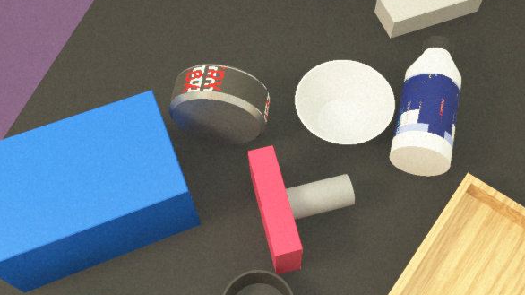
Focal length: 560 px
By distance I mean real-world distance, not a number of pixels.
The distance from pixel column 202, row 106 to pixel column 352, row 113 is 152 mm.
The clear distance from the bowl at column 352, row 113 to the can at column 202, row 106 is 23 mm.
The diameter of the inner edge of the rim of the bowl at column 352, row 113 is 87 mm.
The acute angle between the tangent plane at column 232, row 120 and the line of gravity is 0 degrees.
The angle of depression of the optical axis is 62 degrees.
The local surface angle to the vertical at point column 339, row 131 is 90 degrees.
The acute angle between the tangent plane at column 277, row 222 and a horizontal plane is 0 degrees.
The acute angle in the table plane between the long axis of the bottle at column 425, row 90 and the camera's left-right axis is 74 degrees.
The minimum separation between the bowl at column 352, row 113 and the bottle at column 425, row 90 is 6 mm.
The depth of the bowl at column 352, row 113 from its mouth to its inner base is 34 mm.
